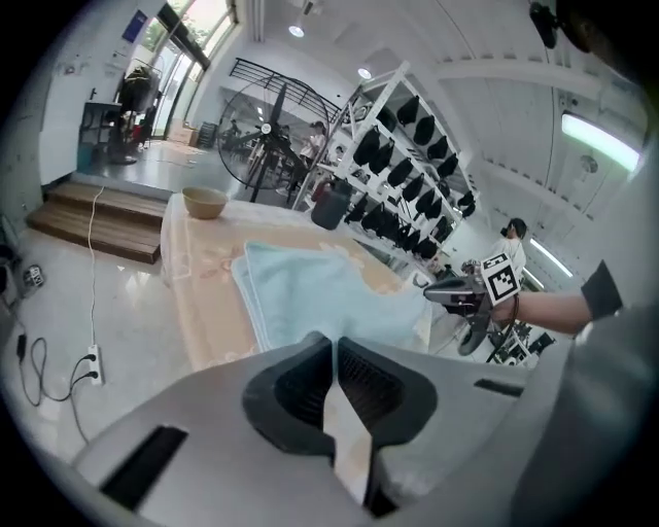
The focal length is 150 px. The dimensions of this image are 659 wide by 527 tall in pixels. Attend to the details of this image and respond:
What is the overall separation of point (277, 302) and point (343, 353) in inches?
5.87

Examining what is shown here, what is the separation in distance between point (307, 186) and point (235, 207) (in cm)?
121.5

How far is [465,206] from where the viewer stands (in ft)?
5.535

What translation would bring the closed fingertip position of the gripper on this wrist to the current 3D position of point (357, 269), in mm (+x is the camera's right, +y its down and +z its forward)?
(80, -23, 404)

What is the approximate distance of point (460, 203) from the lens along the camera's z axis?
1.609m

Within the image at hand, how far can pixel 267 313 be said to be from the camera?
7.77 inches

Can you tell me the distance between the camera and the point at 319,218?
2.183 ft

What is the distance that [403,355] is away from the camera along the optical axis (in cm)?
7.5

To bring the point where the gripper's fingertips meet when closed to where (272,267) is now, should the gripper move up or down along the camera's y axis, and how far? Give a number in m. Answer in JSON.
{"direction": "up", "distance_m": 0.042}

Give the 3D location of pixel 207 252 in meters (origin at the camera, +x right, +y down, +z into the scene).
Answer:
(-0.223, -0.014, 0.236)

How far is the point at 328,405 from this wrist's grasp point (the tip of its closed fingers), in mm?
130

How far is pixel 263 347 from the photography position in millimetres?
167

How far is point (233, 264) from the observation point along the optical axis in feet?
0.813

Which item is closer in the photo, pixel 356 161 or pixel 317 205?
pixel 317 205

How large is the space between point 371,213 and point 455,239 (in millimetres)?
5205

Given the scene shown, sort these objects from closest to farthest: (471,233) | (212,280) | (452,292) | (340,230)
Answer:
(212,280) < (452,292) < (340,230) < (471,233)

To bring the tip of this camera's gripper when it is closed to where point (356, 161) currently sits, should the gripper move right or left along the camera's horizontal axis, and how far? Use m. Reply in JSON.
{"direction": "right", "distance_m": 0.166}

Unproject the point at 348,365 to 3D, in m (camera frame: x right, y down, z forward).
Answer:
(0.011, 0.070, 0.090)

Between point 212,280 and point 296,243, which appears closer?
point 212,280

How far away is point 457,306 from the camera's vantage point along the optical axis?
0.268m

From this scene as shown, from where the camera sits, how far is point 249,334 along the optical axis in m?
0.175

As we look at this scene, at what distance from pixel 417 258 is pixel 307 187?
1687 mm

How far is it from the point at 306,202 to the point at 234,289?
1392 mm

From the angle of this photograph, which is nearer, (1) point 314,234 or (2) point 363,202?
(1) point 314,234

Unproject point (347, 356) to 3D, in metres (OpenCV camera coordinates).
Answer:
(0.011, 0.064, 0.093)

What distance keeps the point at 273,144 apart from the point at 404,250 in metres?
1.639

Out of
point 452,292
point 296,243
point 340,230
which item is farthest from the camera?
point 340,230
